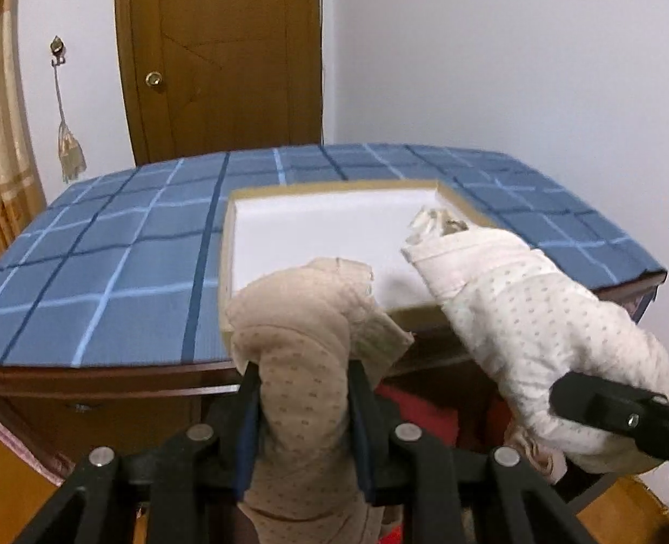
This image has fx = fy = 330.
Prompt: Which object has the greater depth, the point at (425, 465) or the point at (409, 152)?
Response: the point at (409, 152)

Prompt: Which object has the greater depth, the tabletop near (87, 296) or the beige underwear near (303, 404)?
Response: the tabletop

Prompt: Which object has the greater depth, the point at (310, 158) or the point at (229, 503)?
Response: the point at (310, 158)

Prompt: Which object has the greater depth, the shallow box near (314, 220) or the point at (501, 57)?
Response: the point at (501, 57)

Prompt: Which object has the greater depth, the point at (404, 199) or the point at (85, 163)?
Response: the point at (85, 163)

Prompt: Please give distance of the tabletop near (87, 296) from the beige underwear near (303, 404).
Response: 31.8 centimeters

